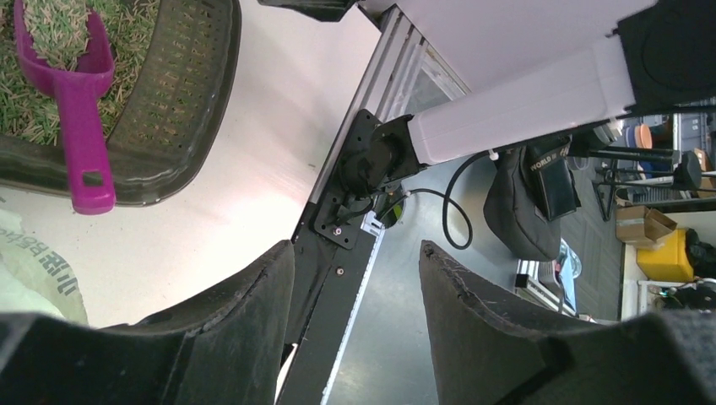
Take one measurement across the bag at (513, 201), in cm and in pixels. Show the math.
Actual size ~ 20.0 cm
Edges: (498, 169), (540, 260)
Apparent size = sqrt((540 - 498)**2 + (260 - 169)**2) = 100 px
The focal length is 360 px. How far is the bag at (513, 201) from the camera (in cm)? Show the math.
Depth = focal length * actual size / apparent size = 360 * 20.0 / 100 = 72.0 cm
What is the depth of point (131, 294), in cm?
33.9
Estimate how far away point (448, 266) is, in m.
0.11
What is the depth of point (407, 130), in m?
0.38
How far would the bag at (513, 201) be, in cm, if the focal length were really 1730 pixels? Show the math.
Depth = focal length * actual size / apparent size = 1730 * 20.0 / 100 = 346.0 cm
